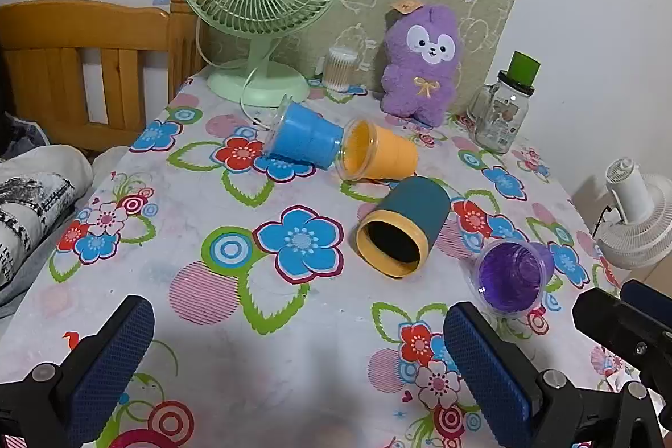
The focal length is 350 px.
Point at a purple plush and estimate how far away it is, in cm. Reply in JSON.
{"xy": [424, 44], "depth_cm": 52.6}
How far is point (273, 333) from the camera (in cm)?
25.1
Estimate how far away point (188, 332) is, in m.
0.237
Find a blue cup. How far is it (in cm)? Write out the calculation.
Pixel: (300, 134)
Edges: (274, 124), (338, 149)
Span in pixels = √((338 - 274)² + (149 - 124)²) = 69 px
Real span ≈ 7.9 cm
Depth = focal length × real span / span in pixels = 350 × 7.9 / 69 = 40.1 cm
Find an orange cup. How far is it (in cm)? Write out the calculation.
Pixel: (373, 152)
Edges: (376, 125), (376, 179)
Span in pixels = 179 - 125 = 54 px
Real span ≈ 6.1 cm
Depth = focal length × real span / span in pixels = 350 × 6.1 / 54 = 39.5 cm
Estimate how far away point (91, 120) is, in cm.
74.7
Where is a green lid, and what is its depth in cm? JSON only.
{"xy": [522, 69], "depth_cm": 47.3}
